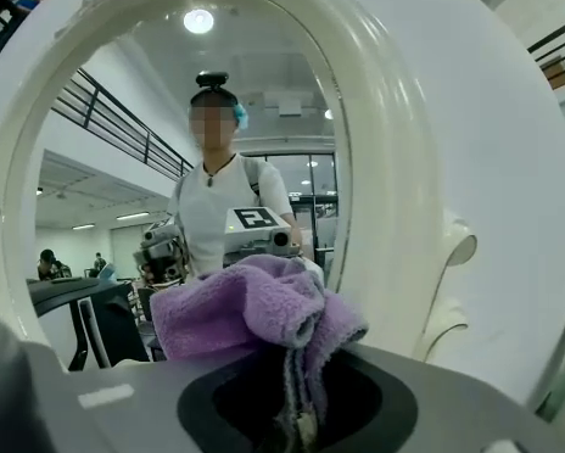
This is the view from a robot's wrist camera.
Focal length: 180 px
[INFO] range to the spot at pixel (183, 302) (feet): 0.3
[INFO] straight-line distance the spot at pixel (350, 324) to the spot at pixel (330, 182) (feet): 22.5
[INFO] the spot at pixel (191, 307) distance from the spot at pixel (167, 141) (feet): 17.3
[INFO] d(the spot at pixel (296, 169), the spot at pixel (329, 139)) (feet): 5.2
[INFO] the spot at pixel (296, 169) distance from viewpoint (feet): 21.4
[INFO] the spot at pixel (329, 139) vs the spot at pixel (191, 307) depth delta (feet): 19.8
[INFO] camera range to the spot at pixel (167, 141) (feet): 13.3
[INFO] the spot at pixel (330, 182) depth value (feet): 21.4
